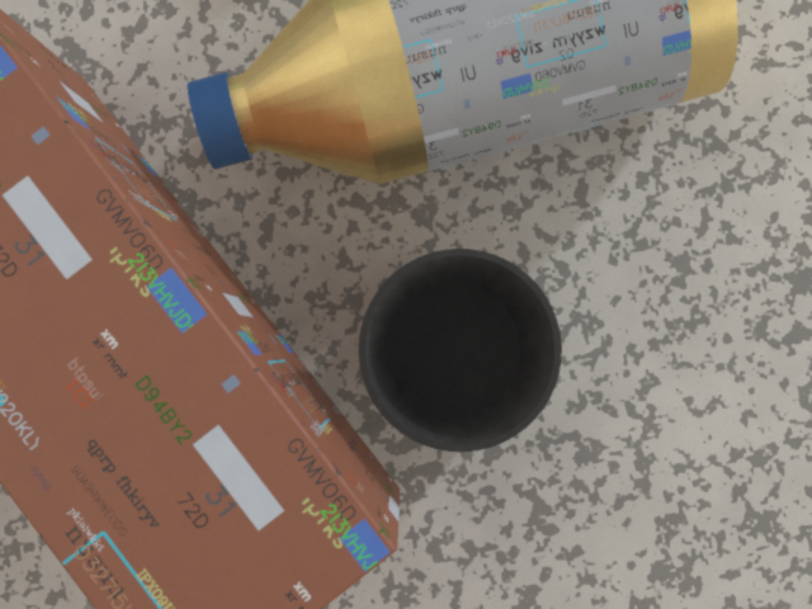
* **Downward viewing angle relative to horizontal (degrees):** 88
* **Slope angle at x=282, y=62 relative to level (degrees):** 37
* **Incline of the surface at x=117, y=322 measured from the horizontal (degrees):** 0
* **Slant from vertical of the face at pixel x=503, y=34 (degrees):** 80
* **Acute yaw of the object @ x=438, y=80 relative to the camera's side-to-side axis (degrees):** 15
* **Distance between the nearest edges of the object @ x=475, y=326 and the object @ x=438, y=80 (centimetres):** 3.0
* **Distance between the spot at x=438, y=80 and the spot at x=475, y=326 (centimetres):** 9.6
